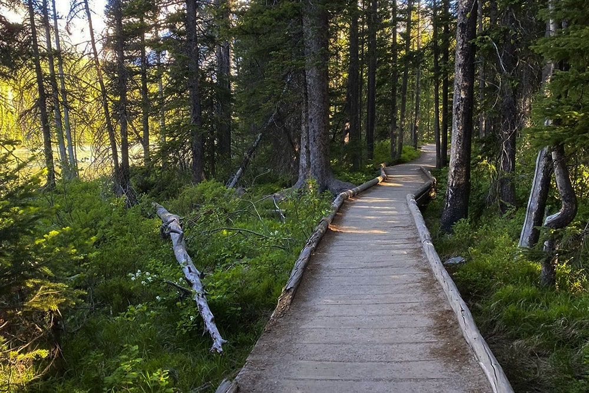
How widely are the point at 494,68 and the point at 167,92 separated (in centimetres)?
1182

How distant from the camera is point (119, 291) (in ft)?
22.9

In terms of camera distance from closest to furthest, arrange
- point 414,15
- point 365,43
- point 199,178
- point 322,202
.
point 322,202, point 199,178, point 365,43, point 414,15

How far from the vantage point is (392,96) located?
26984 millimetres

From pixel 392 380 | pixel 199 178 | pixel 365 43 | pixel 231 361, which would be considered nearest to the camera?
pixel 392 380

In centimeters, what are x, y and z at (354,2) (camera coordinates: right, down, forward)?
(202, -656, 1269)

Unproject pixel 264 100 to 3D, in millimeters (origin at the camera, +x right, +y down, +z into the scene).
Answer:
(-1394, -4412, 17234)

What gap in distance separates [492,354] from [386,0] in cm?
2528

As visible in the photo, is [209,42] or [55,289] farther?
[209,42]

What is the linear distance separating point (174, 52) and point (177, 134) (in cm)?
334

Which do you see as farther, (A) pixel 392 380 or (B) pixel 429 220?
(B) pixel 429 220

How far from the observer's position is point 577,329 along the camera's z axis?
16.1 ft

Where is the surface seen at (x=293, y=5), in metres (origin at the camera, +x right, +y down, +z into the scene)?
(-0.05, -6.16, 12.10)

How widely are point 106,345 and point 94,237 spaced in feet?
5.07

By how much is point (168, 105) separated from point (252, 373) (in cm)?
1355

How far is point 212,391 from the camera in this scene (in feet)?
13.5

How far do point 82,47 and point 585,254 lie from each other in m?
17.5

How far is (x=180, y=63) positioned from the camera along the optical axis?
48.4 ft

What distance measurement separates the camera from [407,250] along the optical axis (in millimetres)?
7164

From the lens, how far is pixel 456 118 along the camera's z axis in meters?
9.39

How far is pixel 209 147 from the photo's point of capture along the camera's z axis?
665 inches

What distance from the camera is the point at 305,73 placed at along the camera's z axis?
1386 cm

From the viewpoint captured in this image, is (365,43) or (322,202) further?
(365,43)
